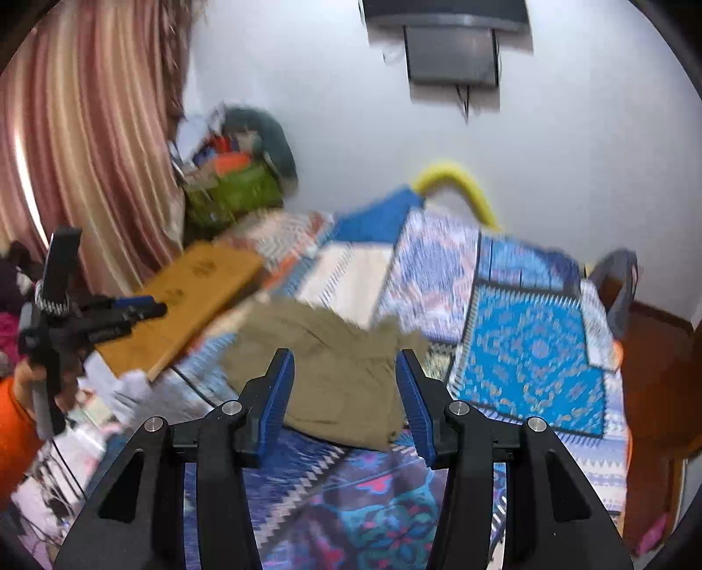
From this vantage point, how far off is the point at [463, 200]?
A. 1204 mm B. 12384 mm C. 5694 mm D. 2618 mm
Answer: A.
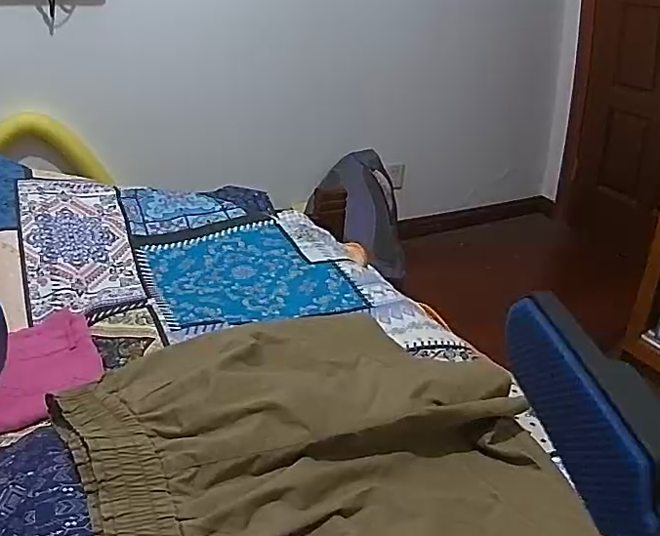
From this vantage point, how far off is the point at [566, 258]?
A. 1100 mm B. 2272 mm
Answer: B.
